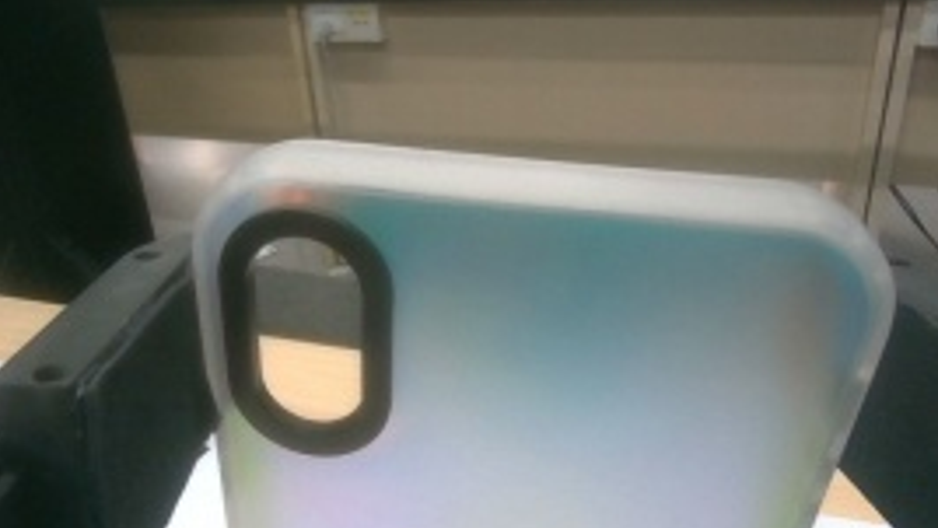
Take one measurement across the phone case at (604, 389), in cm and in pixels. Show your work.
True size: about 6.8 cm
Edge pixels: (215, 389), (862, 389)
Apparent size = 862 - 215 = 647 px
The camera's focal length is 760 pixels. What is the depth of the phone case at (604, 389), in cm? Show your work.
Depth = focal length * true size / apparent size = 760 * 6.8 / 647 = 8.0 cm
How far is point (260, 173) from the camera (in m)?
0.074
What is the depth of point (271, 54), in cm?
176.8
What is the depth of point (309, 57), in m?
1.739
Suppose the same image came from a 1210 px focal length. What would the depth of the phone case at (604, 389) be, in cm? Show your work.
Depth = focal length * true size / apparent size = 1210 * 6.8 / 647 = 12.7 cm
